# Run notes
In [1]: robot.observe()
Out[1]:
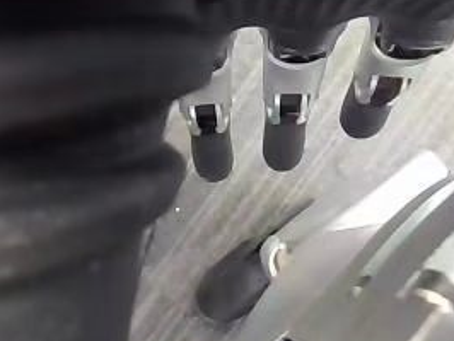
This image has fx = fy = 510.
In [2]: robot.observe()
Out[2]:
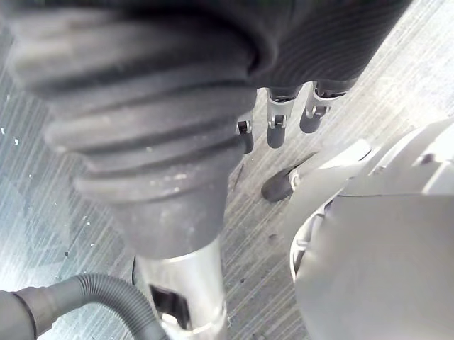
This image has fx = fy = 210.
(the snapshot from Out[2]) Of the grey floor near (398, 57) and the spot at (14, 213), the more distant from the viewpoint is the spot at (14, 213).
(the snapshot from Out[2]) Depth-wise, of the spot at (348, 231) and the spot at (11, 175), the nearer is the spot at (348, 231).
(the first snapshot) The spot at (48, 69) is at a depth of 2.0 in.
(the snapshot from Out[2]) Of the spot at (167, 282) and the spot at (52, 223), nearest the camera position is the spot at (167, 282).
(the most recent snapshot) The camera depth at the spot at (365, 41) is 3.2 in.
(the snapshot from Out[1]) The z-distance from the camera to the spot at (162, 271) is 23.5 in.
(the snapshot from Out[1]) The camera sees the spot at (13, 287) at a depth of 2.0 in.
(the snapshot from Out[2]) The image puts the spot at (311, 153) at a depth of 22.6 in.
